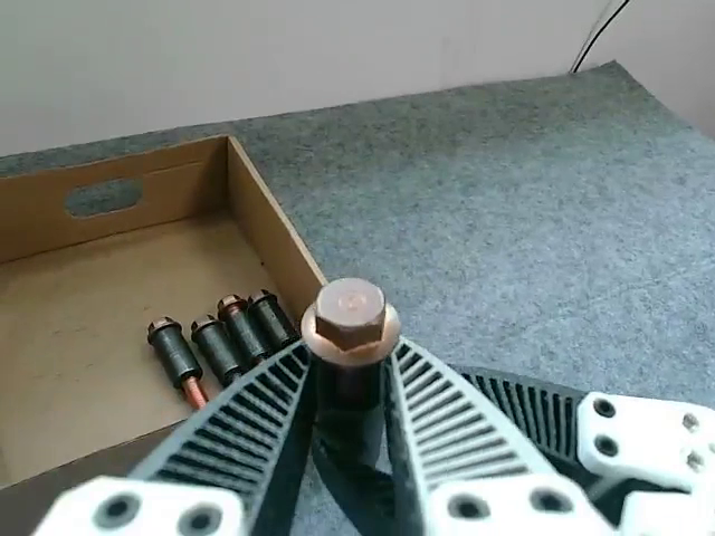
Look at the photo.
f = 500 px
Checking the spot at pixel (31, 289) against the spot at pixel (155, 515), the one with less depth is the spot at pixel (155, 515).
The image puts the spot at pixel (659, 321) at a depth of 382 millimetres.
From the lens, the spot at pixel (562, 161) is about 509 millimetres away.
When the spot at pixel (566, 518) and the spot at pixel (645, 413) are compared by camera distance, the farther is the spot at pixel (645, 413).
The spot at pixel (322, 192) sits 420 millimetres from the camera.
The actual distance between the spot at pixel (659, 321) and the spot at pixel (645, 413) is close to 309 millimetres.
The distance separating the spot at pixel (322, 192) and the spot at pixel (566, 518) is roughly 369 millimetres.
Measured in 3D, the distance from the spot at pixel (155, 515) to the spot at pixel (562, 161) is 517 millimetres.
